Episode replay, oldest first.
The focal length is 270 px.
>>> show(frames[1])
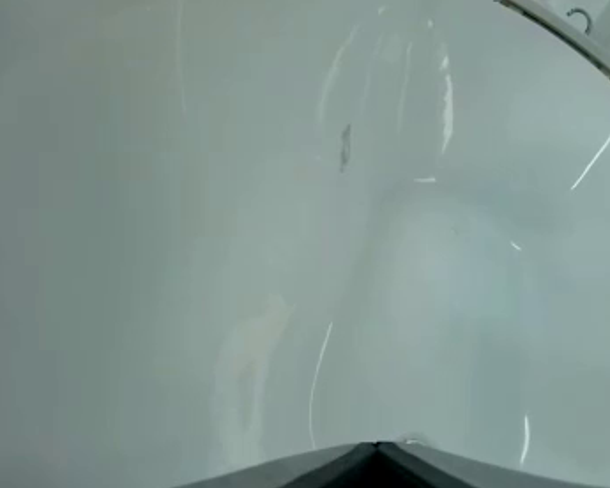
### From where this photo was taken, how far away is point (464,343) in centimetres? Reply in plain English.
35.6 cm or so.

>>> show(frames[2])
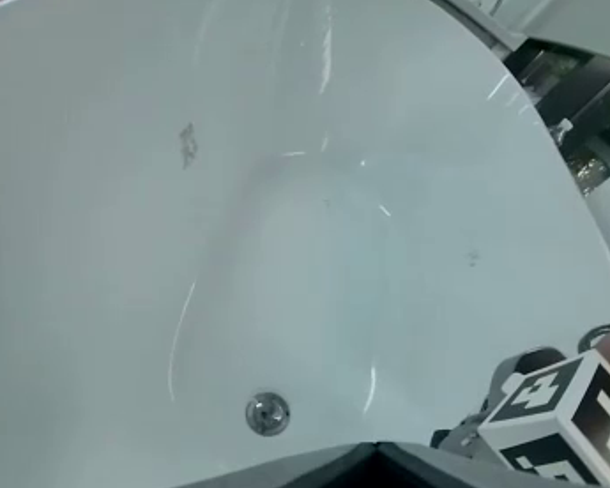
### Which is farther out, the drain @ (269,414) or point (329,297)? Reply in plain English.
Point (329,297).

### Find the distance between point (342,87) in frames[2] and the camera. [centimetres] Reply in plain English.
About 71.6 cm.

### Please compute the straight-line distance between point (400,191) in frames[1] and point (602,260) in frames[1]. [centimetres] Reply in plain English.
I get 44.4 cm.

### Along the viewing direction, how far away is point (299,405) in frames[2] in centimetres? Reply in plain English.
About 38.4 cm from the camera.

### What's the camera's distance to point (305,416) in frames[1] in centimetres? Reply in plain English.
26.1 cm from the camera.

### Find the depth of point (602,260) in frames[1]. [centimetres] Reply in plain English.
Around 29.7 cm.

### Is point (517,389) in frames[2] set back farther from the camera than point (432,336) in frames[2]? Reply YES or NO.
NO

